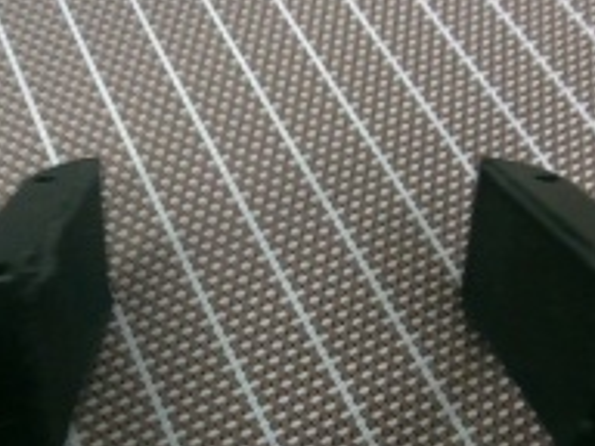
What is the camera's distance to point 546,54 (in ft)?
0.509

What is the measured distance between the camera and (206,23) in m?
0.151

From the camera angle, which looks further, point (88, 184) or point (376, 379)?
point (376, 379)

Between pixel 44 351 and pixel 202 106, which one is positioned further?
pixel 202 106

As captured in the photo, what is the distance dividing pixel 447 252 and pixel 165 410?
6.1 cm

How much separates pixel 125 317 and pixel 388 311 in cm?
4.9

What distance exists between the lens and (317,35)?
6.01 inches

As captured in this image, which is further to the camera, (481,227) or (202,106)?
(202,106)

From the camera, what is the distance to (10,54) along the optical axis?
0.472ft

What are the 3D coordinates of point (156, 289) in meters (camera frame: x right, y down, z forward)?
(-0.026, 0.012, 0.123)

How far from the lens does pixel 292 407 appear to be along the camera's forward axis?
0.119m

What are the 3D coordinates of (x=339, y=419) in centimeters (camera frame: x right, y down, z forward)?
(0.7, 3.5, 11.9)

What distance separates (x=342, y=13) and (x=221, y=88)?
34 mm

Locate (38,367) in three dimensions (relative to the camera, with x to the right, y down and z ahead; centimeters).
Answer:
(-3.0, 1.7, 7.6)

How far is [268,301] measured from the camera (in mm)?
126

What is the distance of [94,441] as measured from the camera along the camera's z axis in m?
0.113

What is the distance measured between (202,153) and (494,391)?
2.82 inches

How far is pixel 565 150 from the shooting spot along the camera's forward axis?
14.5 centimetres

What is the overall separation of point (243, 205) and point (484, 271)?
5.0cm

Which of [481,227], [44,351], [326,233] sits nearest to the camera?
[44,351]

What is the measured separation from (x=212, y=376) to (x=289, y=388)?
14 millimetres

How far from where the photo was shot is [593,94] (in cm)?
15.2

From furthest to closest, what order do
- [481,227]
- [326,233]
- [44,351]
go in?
[326,233] > [481,227] > [44,351]
